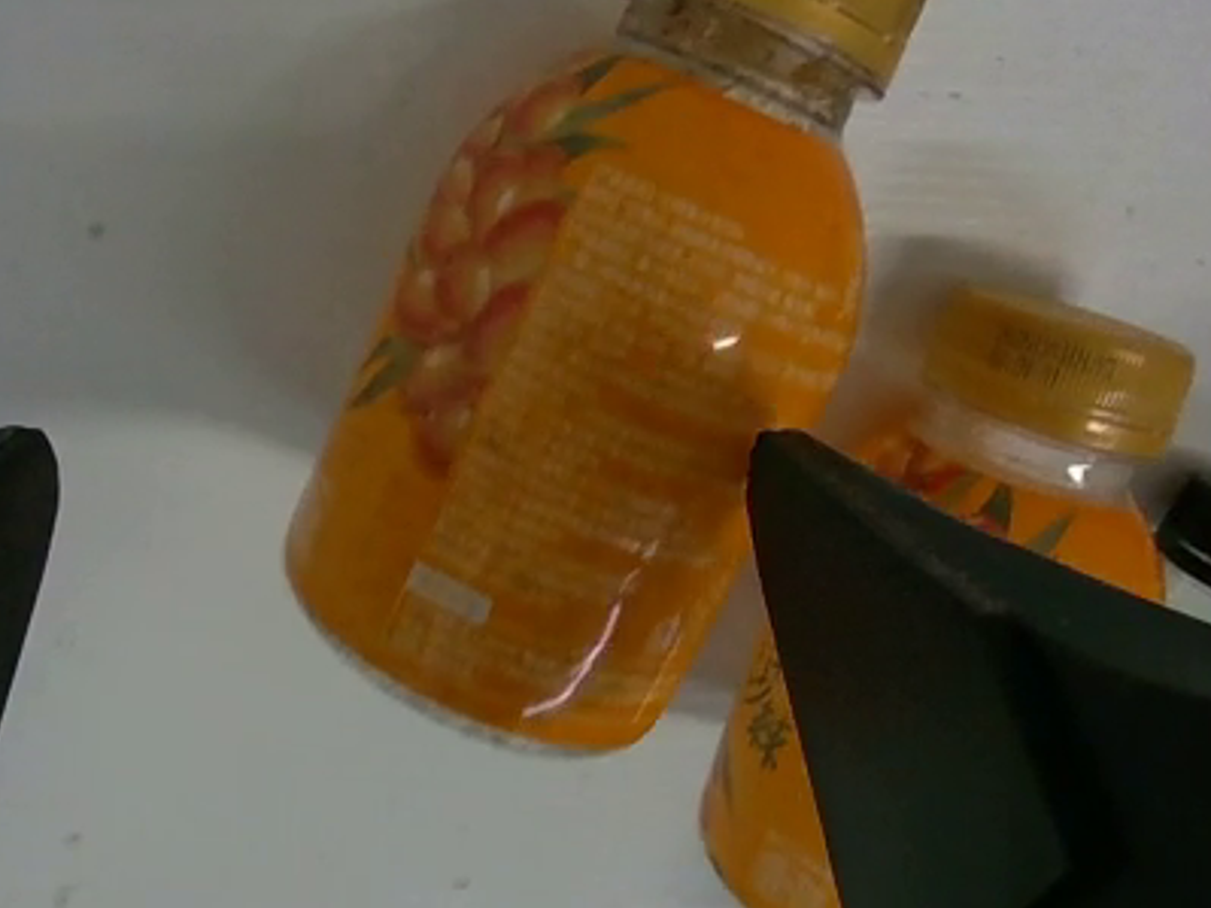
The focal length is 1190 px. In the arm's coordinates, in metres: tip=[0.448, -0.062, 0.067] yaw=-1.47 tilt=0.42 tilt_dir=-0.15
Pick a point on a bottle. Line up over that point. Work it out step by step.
Bottle: at (629, 283)
Going straight down, the gripper lands at: (396, 436)
Error right in the picture ≈ 0.029 m
Error up in the picture ≈ 0.022 m
Picture right, in the arm's axes = (cos(yaw), sin(yaw)) = (cos(-1.47), sin(-1.47)) = (0.101, -0.995)
Picture up, in the arm's axes = (-sin(yaw), cos(yaw)) = (0.995, 0.101)
Move = error right × picture right + error up × picture up = 0.029 × (0.101, -0.995) + 0.022 × (0.995, 0.101) = (0.025, -0.027) m
Target = tip + move = (0.448, -0.062) + (0.025, -0.027) = (0.473, -0.089) m
Length of the move = √(0.025² + (-0.027)²) = 0.037 m
Already lined up (within 0.02 m)? 0.037 ≥ 0.02, so no
